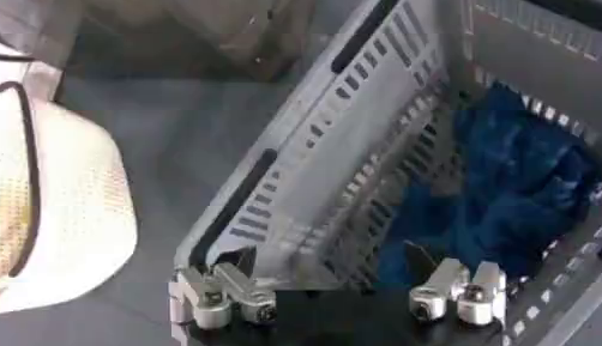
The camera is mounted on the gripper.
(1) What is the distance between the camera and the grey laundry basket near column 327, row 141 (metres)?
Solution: 0.435m
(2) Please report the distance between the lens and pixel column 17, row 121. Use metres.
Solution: 0.678m
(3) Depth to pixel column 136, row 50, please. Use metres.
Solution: 0.634m
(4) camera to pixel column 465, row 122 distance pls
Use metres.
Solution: 0.465m
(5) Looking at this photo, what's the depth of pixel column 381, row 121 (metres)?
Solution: 0.470m
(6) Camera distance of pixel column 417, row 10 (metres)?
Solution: 0.384m
